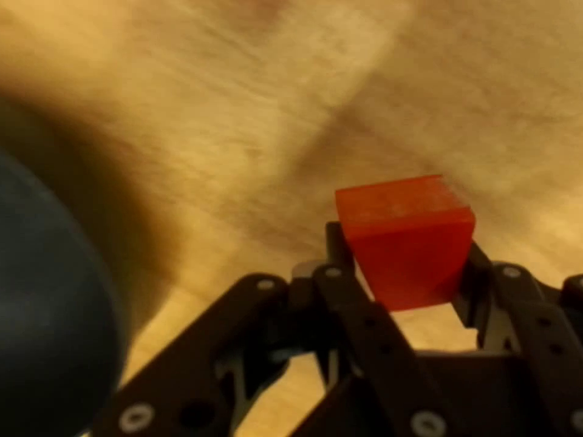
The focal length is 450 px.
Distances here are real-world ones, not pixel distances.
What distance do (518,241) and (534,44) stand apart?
8.7 cm

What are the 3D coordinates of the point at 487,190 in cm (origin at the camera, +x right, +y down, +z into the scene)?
(8.7, -1.3, 19.4)

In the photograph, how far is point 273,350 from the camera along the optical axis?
0.386 ft

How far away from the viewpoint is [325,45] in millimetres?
174

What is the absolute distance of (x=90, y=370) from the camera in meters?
0.225

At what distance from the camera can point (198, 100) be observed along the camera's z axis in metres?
0.188

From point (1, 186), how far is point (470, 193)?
215mm

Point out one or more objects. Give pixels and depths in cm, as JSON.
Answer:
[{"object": "orange block", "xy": [407, 234], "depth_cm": 13.4}]

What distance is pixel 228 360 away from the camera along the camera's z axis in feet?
0.310

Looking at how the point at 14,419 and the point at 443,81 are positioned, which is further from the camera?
the point at 14,419

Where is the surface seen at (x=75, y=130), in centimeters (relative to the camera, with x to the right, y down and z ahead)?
(-9.3, -3.8, 19.9)

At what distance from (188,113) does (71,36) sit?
53mm

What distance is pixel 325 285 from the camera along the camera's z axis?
0.118m

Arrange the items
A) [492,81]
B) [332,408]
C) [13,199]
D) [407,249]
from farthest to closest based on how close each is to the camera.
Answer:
1. [13,199]
2. [492,81]
3. [407,249]
4. [332,408]

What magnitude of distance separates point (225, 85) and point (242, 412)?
0.128 metres

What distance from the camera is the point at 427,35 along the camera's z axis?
169mm

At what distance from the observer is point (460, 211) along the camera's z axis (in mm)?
134

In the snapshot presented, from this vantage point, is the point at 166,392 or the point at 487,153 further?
the point at 487,153
